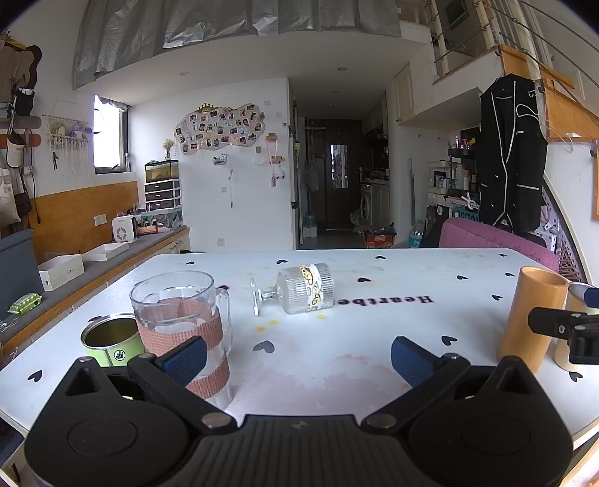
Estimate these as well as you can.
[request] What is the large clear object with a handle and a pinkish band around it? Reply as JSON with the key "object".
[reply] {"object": "glass pitcher"}
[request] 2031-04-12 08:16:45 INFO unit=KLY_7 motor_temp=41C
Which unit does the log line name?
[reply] The log line names unit KLY_7.
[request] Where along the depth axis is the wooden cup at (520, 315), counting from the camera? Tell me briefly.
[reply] Roughly 0.25 meters.
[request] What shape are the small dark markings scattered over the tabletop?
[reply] The small dark markings are heart-shaped.
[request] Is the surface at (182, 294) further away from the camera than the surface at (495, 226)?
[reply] No.
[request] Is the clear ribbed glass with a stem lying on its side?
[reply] Yes, the ribbed glass is lying on its side.
